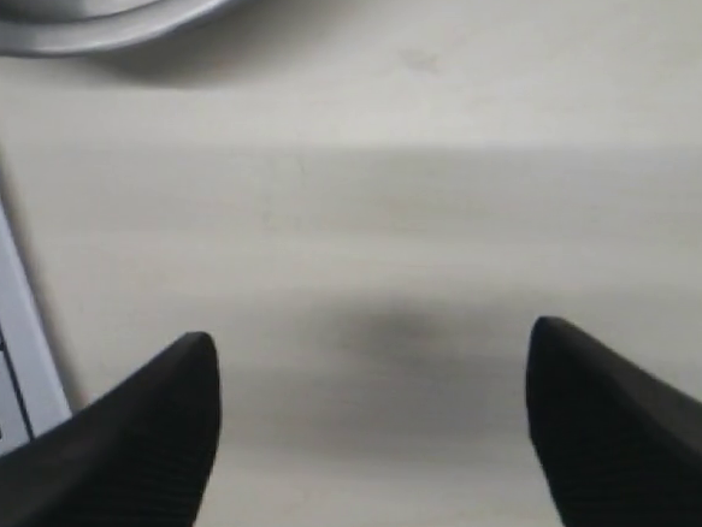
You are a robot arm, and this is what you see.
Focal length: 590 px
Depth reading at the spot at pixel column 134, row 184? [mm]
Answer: Roughly 187 mm
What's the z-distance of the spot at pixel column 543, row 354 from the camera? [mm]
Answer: Roughly 111 mm
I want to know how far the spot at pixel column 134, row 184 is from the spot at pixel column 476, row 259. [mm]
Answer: Roughly 109 mm
